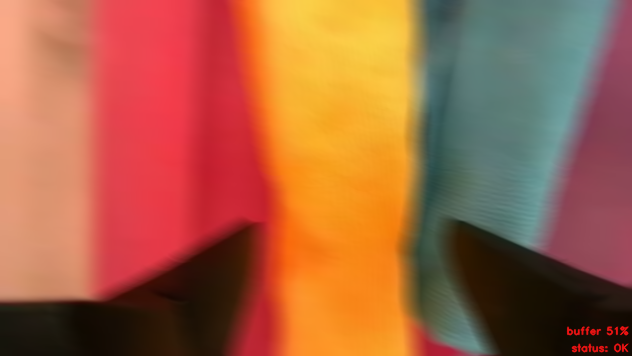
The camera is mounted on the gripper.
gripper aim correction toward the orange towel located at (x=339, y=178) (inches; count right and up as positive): -0.1, +0.9
